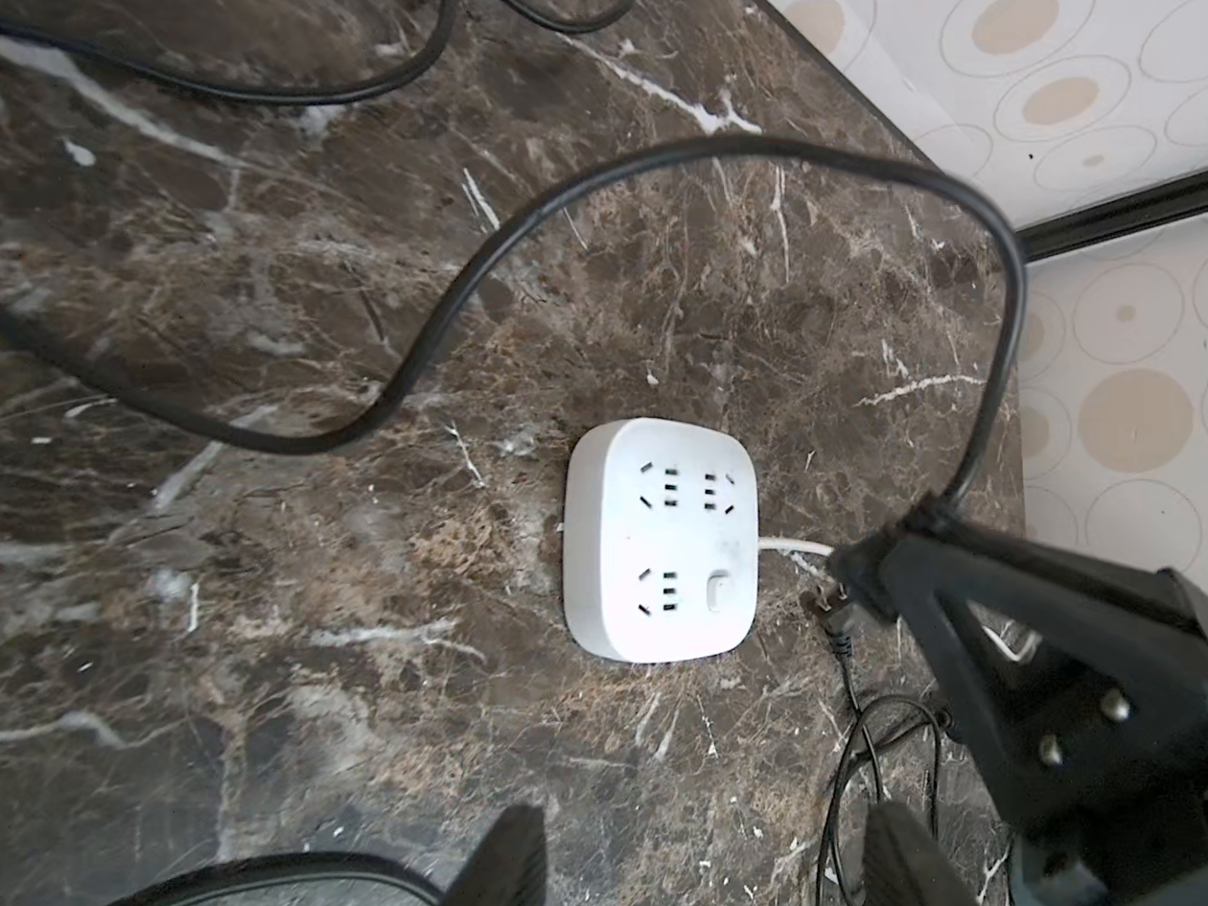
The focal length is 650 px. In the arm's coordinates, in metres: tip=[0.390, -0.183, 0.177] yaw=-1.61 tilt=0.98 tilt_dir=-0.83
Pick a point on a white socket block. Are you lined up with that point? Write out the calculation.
White socket block: pixel (659, 539)
Spot straight below the gripper: (330, 701)
Offset right in the picture ≈ 0.114 m
Offset up in the picture ≈ 0.052 m
Picture right, in the arm's axes = (cos(yaw), sin(yaw)) = (cos(-1.61), sin(-1.61)) = (-0.039, -0.999)
Picture up, in the arm's axes = (-sin(yaw), cos(yaw)) = (0.999, -0.039)
Move = offset right · picture right + offset up · picture up = 0.114 · (-0.039, -0.999) + 0.052 · (0.999, -0.039) = (0.048, -0.116) m
Target = tip + move = (0.390, -0.183) + (0.048, -0.116) = (0.438, -0.299) m
Distance to move = √(0.048² + (-0.116)²) = 0.126 m
Lined up (within 0.02 m)? 0.126 ≥ 0.02, so no
